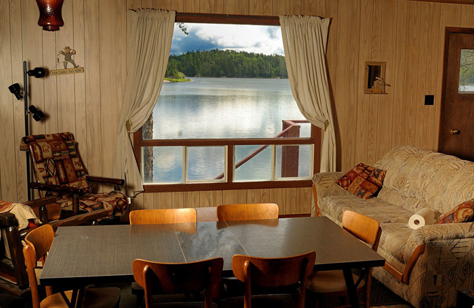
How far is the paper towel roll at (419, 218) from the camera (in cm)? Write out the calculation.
Opposite edges: (406, 224), (435, 214)
Physical size: about 23.0 cm
Apparent size = sqrt((435 - 406)^2 + (224 - 214)^2) = 31 px
Focal length: about 480 px
Depth = focal length * physical size / apparent size = 480 * 23.0 / 31 = 356.1 cm
